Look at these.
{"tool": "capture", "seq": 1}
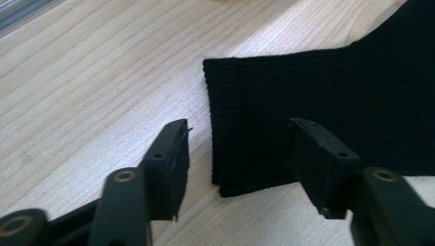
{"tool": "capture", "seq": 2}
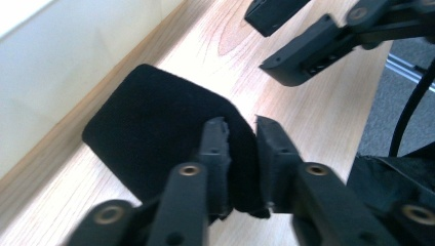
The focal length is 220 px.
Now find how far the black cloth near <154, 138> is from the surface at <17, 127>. roughly 84 millimeters
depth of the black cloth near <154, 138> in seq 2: roughly 98 millimeters
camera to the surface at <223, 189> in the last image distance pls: roughly 72 millimeters
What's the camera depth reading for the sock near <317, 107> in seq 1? roughly 123 millimeters
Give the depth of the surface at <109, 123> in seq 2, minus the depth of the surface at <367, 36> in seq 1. -44 millimeters
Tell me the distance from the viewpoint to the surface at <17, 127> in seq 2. roughly 120 millimeters
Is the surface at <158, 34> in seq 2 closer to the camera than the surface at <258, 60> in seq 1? no
